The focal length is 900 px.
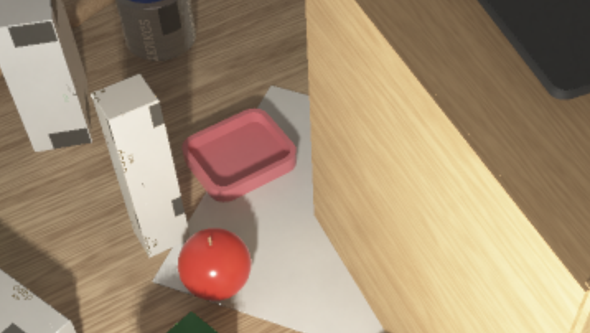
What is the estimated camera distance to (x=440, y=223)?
1.960 ft

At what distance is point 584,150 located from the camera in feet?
1.676

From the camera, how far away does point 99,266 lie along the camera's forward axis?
875 millimetres

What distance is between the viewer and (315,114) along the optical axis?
30.65 inches

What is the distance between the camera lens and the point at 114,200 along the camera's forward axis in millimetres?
928

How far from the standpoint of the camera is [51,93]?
918 millimetres
